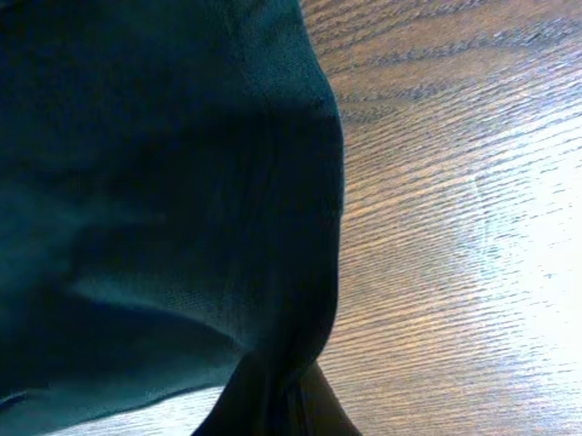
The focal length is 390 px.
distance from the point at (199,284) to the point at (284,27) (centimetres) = 9.8
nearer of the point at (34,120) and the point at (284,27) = point at (284,27)
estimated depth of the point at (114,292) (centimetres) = 16.5
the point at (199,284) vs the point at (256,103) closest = point at (256,103)
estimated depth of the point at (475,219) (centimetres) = 13.0
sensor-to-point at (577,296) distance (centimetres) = 13.3
